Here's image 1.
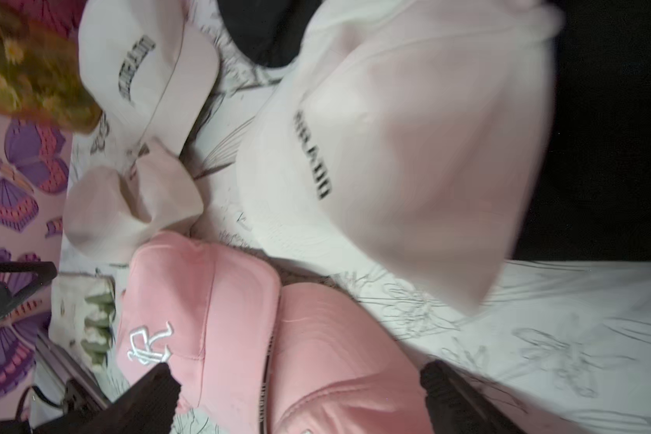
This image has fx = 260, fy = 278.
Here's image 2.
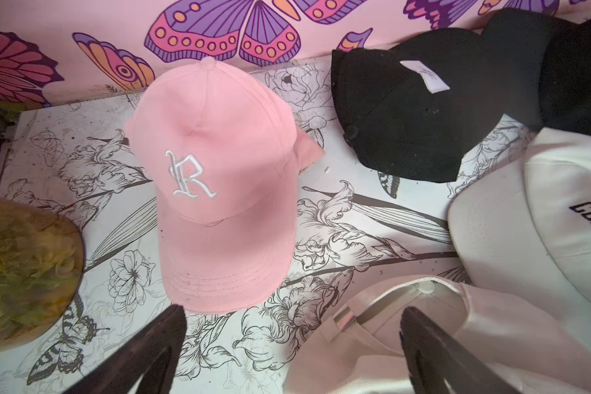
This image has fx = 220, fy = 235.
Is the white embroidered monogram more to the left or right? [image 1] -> left
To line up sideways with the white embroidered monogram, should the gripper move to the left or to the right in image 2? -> left
